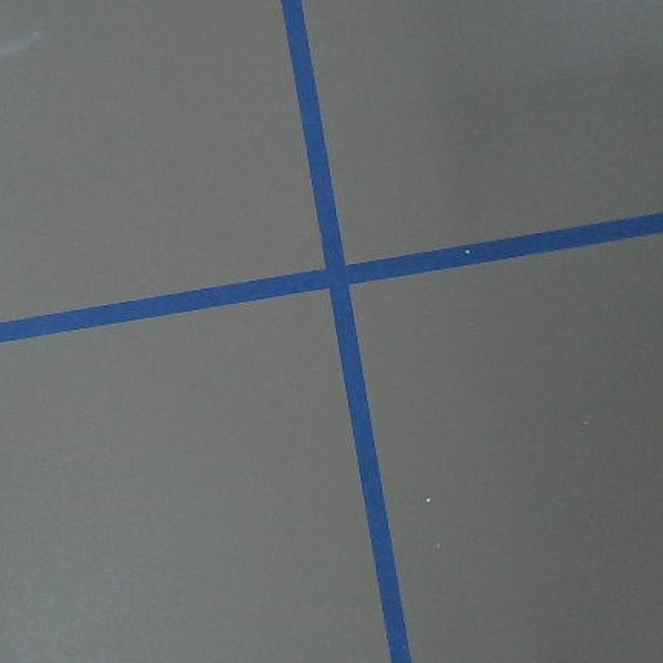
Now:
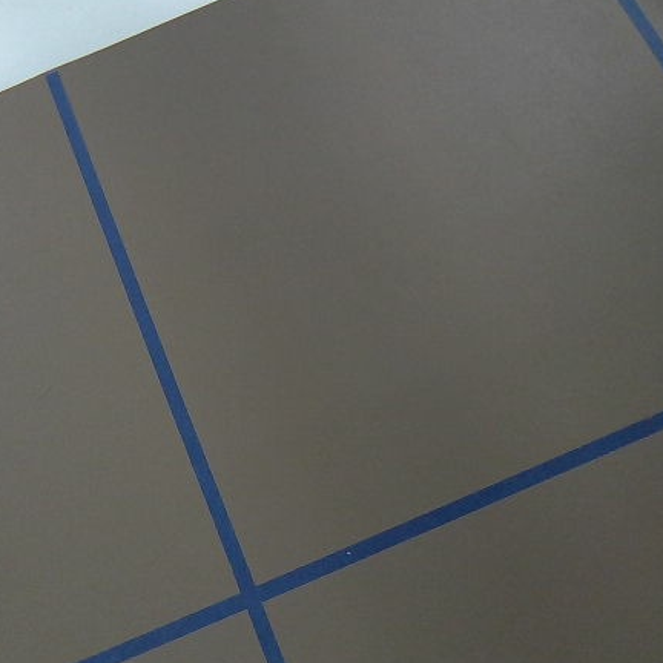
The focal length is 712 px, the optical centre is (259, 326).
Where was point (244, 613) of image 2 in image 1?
[324, 291]
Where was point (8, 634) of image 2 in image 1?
[34, 254]
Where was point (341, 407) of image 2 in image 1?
[503, 76]
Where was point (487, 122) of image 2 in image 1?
out of view
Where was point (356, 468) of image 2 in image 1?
[502, 156]
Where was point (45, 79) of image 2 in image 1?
out of view
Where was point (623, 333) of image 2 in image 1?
out of view
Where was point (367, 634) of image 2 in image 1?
[463, 346]
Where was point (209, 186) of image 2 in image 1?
out of view
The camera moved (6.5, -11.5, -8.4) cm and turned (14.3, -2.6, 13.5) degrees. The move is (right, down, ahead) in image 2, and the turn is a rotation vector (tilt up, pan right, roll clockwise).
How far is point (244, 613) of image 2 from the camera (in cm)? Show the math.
Match in image 1: (324, 291)
Lens distortion: small
With the camera's turn undone = (324, 291) rotated by (-14.3, 2.6, -13.5) degrees = (369, 451)
Shift in y = 451 - 613 = -162 px
Pixels from centre = 451 - 326 = 125 px
Depth = (focal length * move down - pixels from centre * move ahead) / shift = (712 * (-11.5) - 125 * (-8.4)) / (-162) = (-8188 - (-1050)) / (-162) = -7138 / (-162) = 44.1 cm
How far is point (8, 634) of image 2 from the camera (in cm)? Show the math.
Match in image 1: (34, 254)
Lens distortion: small
With the camera's turn undone = (34, 254) rotated by (-14.3, 2.6, -13.5) degrees = (76, 482)
Shift in y = 482 - 634 = -152 px
Pixels from centre = 482 - 326 = 156 px
Depth = (focal length * move down - pixels from centre * move ahead) / shift = (712 * (-11.5) - 156 * (-8.4)) / (-152) = (-8188 - (-1310.4)) / (-152) = -6877.6 / (-152) = 45.2 cm
